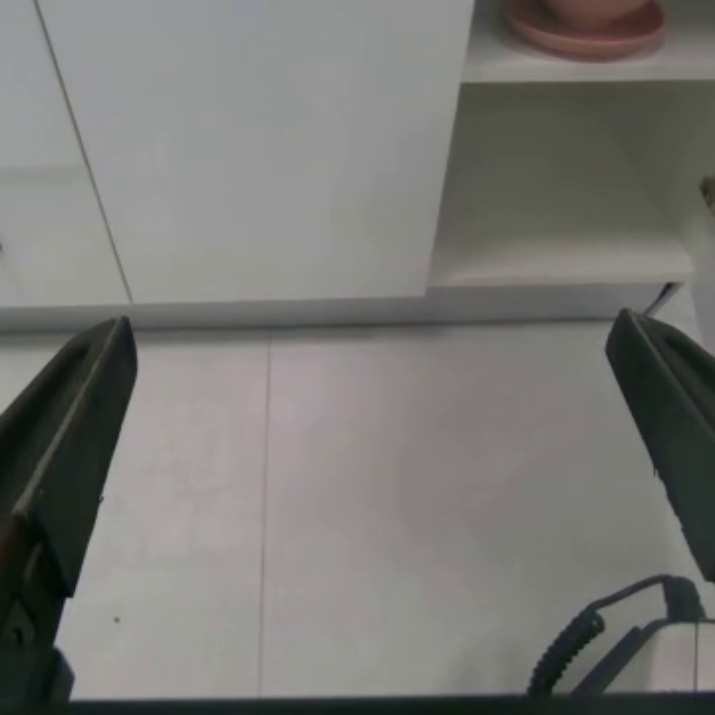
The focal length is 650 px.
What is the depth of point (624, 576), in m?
0.75
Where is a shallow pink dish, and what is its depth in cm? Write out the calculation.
Pixel: (632, 32)
Edges: (513, 29), (662, 29)
Size in the image = 662 − 513 = 149 px
Actual size ≈ 15.2 cm
Depth = focal length × actual size ÷ size in the image = 650 × 15.2 ÷ 149 = 66.3 cm
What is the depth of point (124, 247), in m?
0.78
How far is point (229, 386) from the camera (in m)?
0.91
